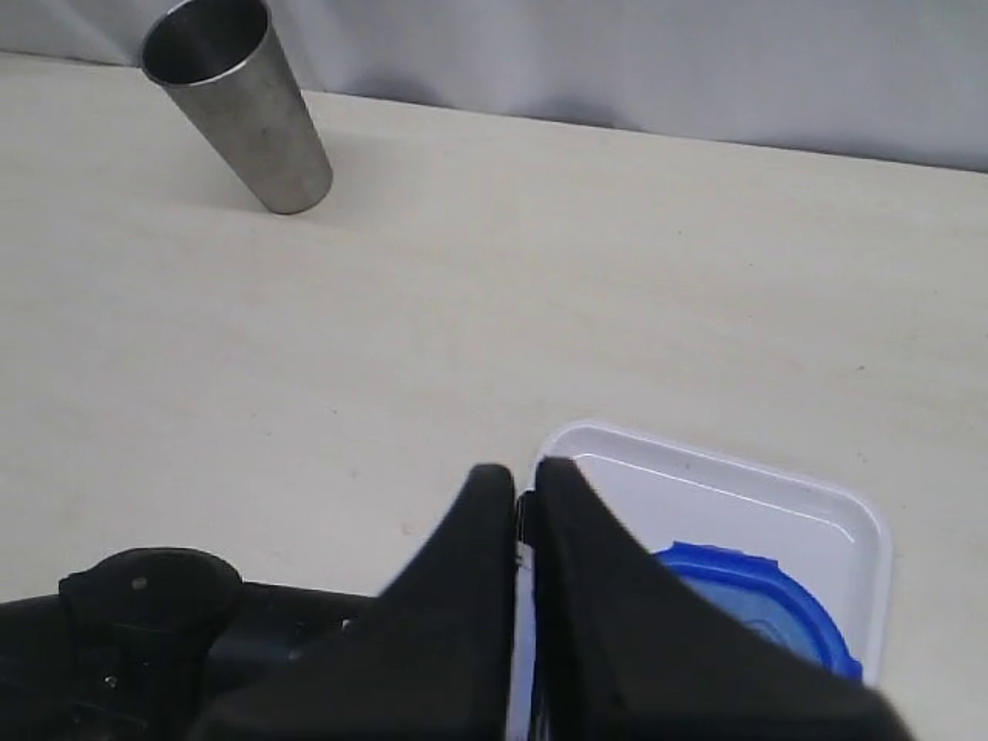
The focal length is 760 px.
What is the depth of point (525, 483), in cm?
46.3
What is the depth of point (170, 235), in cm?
61.2
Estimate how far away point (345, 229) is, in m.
0.59
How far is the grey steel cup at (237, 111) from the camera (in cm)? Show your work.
Real span ≈ 7.6 cm
Opposite edges: (207, 139), (288, 66)
Span in the image = √((288 − 207)² + (139 − 66)²) = 109 px
Distance from the camera = focal length × real span ÷ span in the image = 760 × 7.6 ÷ 109 = 53.0 cm
